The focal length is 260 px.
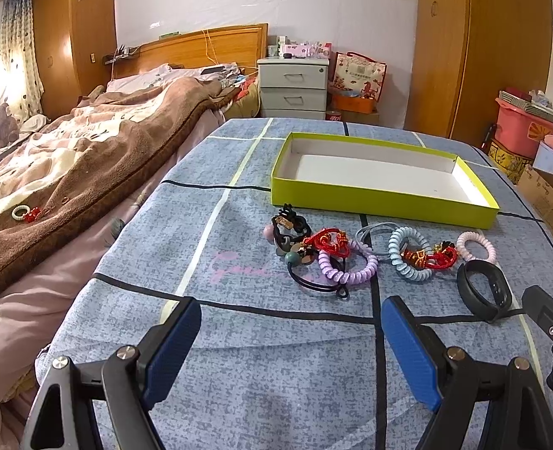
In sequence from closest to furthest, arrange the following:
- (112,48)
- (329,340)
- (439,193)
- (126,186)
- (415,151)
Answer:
(329,340) → (439,193) → (415,151) → (126,186) → (112,48)

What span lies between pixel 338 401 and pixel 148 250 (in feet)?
0.685

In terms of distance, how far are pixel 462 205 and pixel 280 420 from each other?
0.270 meters

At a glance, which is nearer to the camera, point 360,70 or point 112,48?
point 360,70

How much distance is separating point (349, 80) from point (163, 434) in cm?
183.9

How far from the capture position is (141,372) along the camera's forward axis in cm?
6.1

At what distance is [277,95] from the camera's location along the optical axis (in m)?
1.363

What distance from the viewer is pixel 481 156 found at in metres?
0.419

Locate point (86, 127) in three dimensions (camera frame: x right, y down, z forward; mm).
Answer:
(-909, -463, 924)

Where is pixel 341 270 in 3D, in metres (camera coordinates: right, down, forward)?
(0.053, 0.038, 0.206)

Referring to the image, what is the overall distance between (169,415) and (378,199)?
0.263 m

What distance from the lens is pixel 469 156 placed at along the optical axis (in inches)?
16.14

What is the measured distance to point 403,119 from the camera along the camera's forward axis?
1.698 meters

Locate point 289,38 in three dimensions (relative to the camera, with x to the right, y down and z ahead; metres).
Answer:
(0.073, -1.336, 1.502)

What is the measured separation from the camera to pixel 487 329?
14.9 centimetres

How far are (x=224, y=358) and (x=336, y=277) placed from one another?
104 millimetres

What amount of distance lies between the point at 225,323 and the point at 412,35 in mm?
2047

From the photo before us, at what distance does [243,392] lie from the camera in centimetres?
13.6

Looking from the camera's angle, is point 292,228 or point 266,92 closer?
point 292,228

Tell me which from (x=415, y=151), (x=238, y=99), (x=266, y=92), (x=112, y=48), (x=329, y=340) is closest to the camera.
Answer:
(x=329, y=340)

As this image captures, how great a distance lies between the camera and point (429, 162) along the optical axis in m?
0.352

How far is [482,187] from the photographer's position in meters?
0.265

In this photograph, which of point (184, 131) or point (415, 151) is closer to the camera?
point (415, 151)
